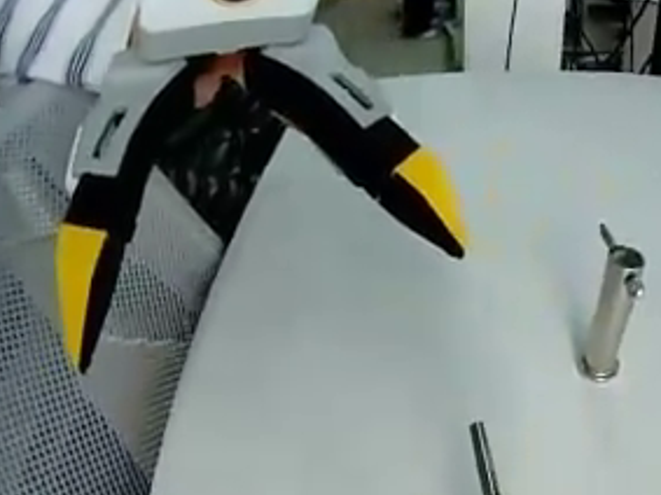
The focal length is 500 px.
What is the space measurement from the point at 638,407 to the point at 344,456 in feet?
0.397

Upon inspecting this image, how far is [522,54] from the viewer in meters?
1.869

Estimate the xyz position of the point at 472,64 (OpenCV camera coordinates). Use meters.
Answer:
(0.579, -0.832, 2.038)

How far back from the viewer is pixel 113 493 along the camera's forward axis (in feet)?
0.691

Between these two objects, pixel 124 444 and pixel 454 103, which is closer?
pixel 124 444

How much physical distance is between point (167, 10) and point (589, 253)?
0.237m

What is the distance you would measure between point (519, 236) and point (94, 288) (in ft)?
0.701

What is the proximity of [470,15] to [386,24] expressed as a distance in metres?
2.232

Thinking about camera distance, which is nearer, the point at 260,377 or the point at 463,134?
the point at 260,377

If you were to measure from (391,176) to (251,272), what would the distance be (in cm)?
11.6

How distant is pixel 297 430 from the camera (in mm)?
195

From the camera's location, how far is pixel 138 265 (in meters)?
0.276

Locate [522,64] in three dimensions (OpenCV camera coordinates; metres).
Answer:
(0.753, -0.805, 1.892)

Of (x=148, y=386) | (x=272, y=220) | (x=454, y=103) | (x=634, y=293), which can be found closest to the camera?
(x=634, y=293)

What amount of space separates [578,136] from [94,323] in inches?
13.69

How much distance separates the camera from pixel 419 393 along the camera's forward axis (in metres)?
0.195

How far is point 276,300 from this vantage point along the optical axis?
0.860ft

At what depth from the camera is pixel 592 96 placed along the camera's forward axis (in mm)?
406

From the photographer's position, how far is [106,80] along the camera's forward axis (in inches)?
7.54

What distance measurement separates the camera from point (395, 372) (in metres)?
0.206

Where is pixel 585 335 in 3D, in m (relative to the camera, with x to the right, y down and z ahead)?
(0.113, 0.038, 0.197)

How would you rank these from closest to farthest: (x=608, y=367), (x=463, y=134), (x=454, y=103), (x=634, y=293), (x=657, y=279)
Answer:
(x=634, y=293), (x=608, y=367), (x=657, y=279), (x=463, y=134), (x=454, y=103)

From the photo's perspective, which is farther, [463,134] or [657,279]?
[463,134]
